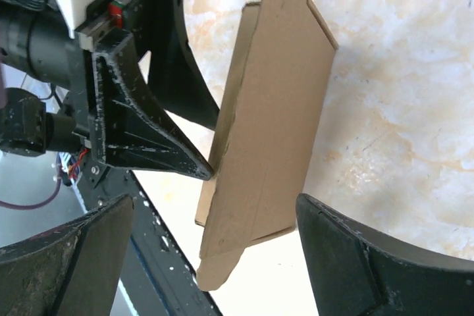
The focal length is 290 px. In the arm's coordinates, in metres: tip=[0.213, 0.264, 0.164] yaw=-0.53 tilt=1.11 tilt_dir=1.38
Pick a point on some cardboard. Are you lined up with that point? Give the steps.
Cardboard: at (284, 49)
Going straight down, the gripper lands at: (305, 199)
Error right in the image ≈ 0.022 m (measured parallel to the ground, though from here the point appears left of the landing spot)
Error up in the image ≈ 0.100 m
Image right, in the arm's axes = (cos(yaw), sin(yaw)) = (cos(-0.53), sin(-0.53)) = (0.863, -0.506)
Image up, in the arm's axes = (-sin(yaw), cos(yaw)) = (0.506, 0.863)
Move = error right · image right + error up · image up = 0.022 · (0.863, -0.506) + 0.100 · (0.506, 0.863) = (0.070, 0.075) m
Goal = tip + move = (0.213, 0.264) + (0.070, 0.075) = (0.283, 0.339) m
Length of the move = √(0.070² + 0.075²) = 0.103 m
Lined up (within 0.02 m)? 0.103 ≥ 0.02, so no
